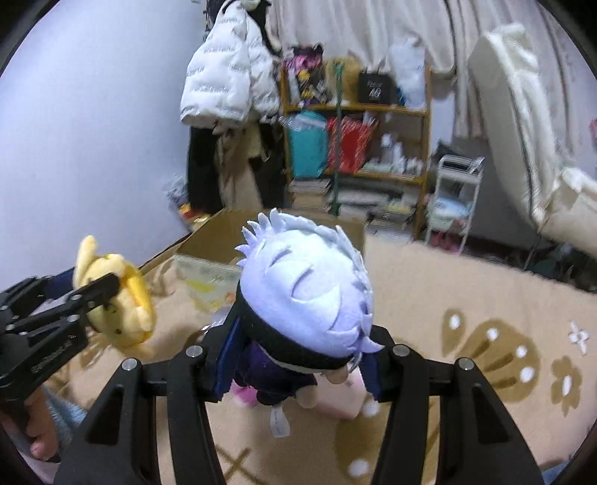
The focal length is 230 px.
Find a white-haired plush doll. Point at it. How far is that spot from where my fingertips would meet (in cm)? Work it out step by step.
Where the fingertips would meet: at (299, 311), depth ≈ 12.9 cm
White-haired plush doll: at (305, 293), depth ≈ 8.7 cm
Forward = object depth - fingertip depth = 8.7 - 12.9 = -4.2 cm
Right of the fingertips ≈ 0.2 cm
Down from the fingertips ≈ -1.9 cm
Total distance = √(forward² + right² + down²) = √((-4.2)² + 0.2² + (-1.9)²) = 4.6 cm
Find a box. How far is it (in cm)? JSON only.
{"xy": [216, 241], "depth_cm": 37.4}
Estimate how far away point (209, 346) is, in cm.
7.9
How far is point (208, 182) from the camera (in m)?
1.044
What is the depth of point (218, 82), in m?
0.674
